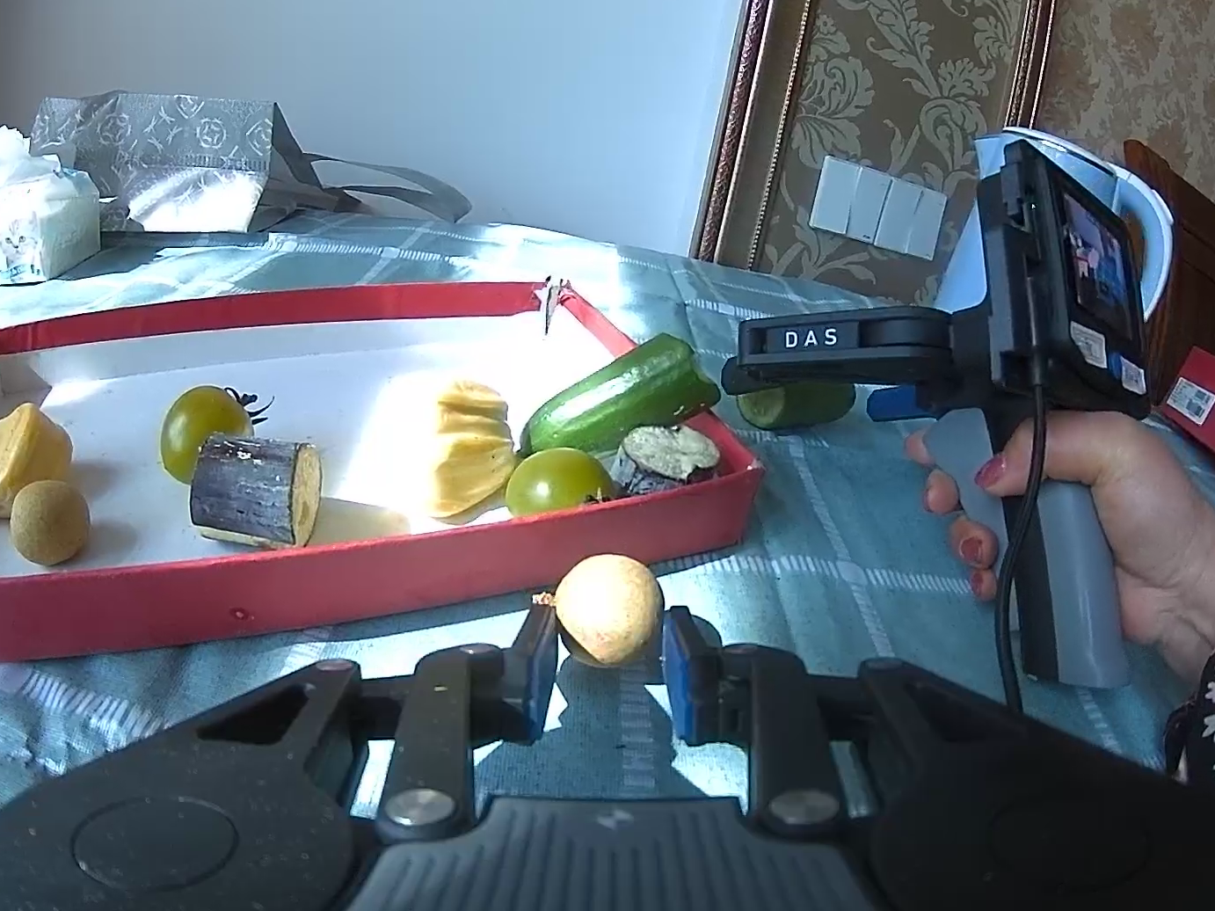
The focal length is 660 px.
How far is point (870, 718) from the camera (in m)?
0.08
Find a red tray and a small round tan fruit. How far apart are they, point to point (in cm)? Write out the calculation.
Red tray: pixel (211, 593), depth ≈ 14.2 cm
Small round tan fruit: pixel (607, 598), depth ≈ 13.7 cm
Difference across the image ≈ 10.1 cm
Depth difference = 14.2 − 13.7 = 0.5 cm
Total distance = √(difference across the image² + depth difference²) = √(10.1² + 0.5²) = 10.1 cm
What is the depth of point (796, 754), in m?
0.07
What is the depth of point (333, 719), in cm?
7.8
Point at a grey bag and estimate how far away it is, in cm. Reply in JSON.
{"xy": [167, 161], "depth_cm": 43.6}
